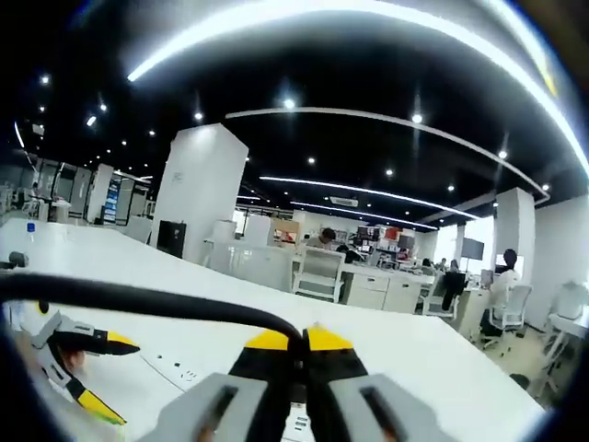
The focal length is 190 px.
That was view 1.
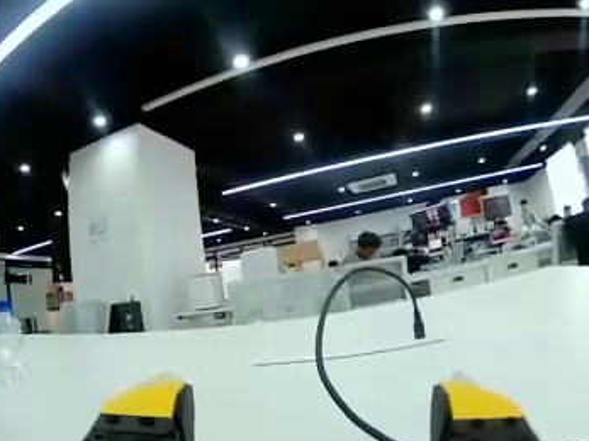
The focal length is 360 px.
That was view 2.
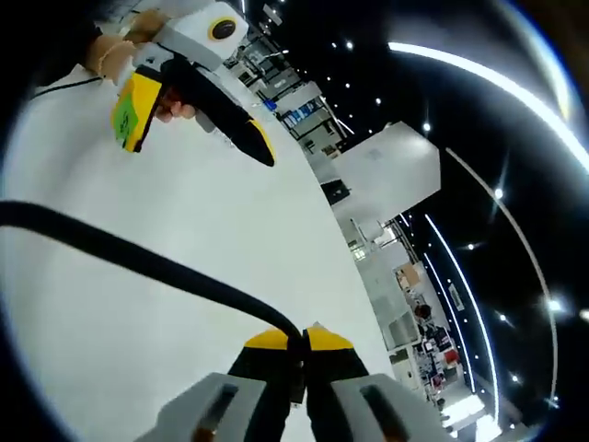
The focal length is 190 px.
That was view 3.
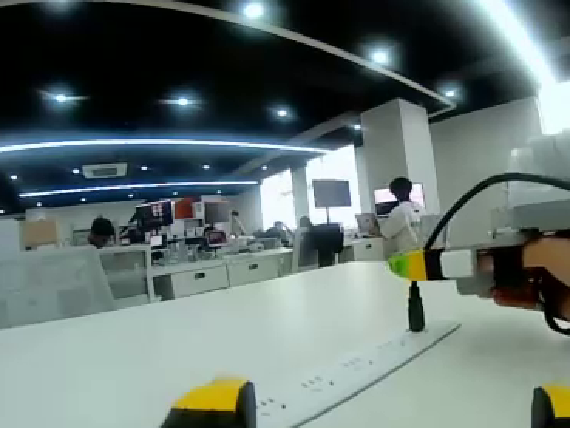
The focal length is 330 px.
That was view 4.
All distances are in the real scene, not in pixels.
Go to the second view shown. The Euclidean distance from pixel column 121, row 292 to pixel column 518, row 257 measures 3.19 m.
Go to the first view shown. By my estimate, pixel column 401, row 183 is 4.17 m from the camera.
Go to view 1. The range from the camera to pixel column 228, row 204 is 3.17 m.
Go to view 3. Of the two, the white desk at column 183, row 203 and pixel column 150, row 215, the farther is the white desk at column 183, row 203.
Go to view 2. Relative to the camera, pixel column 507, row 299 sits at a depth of 0.65 m.
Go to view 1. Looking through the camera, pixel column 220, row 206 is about 2.98 m away.
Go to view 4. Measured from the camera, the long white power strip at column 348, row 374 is 0.23 m away.
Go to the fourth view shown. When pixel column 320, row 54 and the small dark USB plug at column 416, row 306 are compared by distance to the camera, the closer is the small dark USB plug at column 416, row 306.
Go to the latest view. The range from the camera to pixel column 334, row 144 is 6.14 m.
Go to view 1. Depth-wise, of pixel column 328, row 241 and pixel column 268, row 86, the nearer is pixel column 268, row 86.
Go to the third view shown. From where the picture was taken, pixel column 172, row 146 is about 0.23 m away.
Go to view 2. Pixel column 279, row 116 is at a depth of 4.23 m.
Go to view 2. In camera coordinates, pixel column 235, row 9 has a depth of 2.45 m.
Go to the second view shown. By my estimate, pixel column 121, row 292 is 2.87 m from the camera.
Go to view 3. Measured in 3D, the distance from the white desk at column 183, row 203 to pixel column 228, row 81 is 1.07 m.
